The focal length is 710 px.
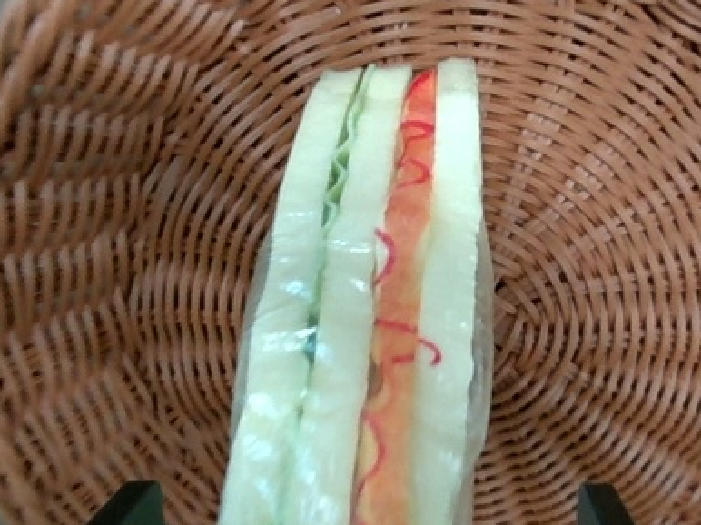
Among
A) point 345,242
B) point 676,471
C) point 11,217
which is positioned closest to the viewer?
point 345,242

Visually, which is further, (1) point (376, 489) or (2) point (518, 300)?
(2) point (518, 300)

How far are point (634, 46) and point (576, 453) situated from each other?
0.135 metres

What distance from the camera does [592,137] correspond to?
0.212 meters

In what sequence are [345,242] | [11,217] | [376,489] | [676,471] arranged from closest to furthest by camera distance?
[376,489], [345,242], [11,217], [676,471]

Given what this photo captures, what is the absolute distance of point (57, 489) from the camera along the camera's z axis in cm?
22.7

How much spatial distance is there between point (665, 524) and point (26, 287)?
22.1 centimetres

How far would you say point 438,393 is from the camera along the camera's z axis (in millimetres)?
145

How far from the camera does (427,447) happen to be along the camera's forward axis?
141 millimetres

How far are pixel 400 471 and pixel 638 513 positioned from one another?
141 millimetres

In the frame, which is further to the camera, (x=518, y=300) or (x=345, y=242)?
(x=518, y=300)

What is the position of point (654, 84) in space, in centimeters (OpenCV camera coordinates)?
(9.2, -5.4, 20.5)

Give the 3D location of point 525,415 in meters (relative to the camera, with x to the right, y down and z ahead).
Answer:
(0.060, 0.052, 0.234)

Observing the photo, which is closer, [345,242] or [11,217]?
[345,242]

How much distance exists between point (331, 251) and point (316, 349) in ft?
0.075

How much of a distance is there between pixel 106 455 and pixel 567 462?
0.508 feet

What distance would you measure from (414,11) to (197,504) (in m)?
0.181

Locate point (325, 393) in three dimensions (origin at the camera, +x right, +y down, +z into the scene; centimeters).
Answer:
(-0.5, 2.6, 14.3)

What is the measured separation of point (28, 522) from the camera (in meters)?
0.222

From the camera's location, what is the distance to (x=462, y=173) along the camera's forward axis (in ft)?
0.550

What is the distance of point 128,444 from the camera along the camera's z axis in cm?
24.6

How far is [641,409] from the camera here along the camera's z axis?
22.7 cm

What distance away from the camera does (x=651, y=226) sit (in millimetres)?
212
